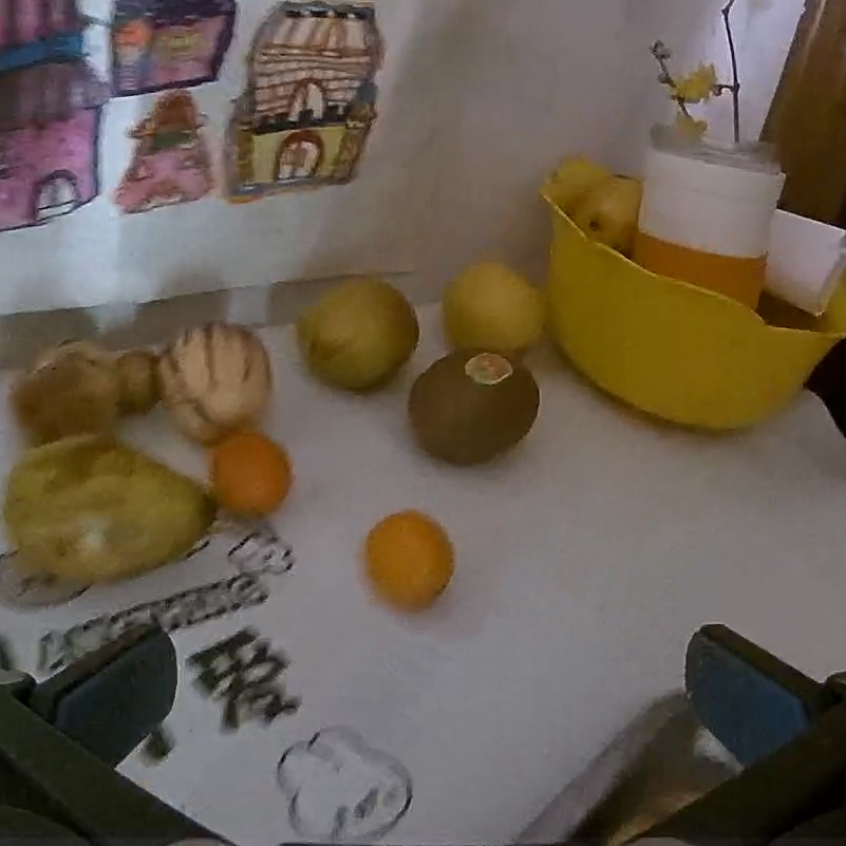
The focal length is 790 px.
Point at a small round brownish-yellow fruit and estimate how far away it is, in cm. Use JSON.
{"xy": [407, 555], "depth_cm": 28.4}
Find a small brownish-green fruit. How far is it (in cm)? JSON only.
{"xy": [471, 402], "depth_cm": 35.2}
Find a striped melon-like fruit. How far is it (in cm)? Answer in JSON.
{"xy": [212, 374], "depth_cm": 32.0}
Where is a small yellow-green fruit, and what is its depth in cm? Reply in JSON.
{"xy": [494, 312], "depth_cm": 43.0}
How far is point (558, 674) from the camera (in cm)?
28.5
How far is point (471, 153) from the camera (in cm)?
44.2
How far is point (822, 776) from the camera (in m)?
0.064
